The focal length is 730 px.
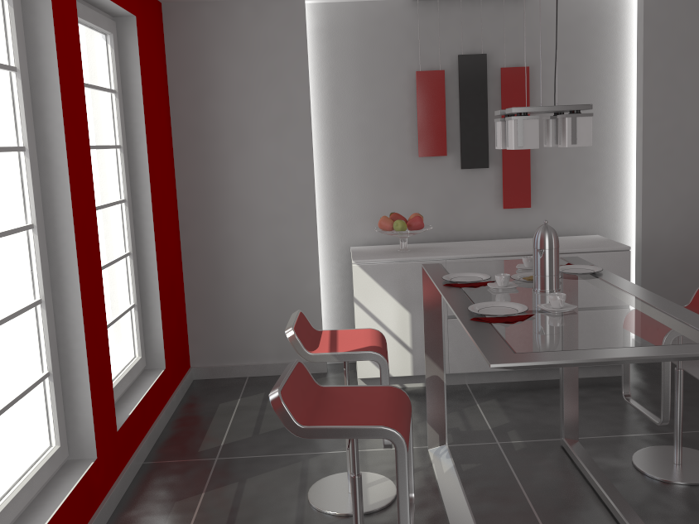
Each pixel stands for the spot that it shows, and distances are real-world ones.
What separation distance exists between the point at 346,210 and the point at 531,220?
53.4 inches

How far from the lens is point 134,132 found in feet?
14.2

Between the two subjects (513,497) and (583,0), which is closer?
(513,497)

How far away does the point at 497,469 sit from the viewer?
143 inches

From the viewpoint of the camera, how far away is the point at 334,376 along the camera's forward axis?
520 cm

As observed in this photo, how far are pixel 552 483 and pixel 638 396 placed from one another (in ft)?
4.48

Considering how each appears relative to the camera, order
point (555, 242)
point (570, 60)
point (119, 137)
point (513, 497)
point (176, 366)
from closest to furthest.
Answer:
point (555, 242), point (513, 497), point (119, 137), point (176, 366), point (570, 60)

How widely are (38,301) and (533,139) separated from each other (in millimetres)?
2066

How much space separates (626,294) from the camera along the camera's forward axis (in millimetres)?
2824

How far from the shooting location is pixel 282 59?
16.2ft

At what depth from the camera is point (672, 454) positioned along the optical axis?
3671mm

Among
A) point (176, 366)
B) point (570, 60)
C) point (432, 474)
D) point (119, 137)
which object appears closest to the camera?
point (432, 474)

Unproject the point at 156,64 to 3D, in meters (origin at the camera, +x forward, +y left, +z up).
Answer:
(4.65, 1.23, 1.25)

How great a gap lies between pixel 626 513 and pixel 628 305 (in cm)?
101

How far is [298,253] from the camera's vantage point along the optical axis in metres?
5.16

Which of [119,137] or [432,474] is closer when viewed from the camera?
[432,474]

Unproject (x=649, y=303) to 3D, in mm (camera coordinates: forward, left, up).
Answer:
(2661, -1095, -151)

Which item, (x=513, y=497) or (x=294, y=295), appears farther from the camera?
(x=294, y=295)

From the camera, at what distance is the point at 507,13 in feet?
16.8

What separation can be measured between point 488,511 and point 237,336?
8.28 ft

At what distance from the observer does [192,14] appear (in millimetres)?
4888

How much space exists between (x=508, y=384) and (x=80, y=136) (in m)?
3.06

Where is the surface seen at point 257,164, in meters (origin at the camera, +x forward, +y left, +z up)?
(5.05, 0.63, 0.67)
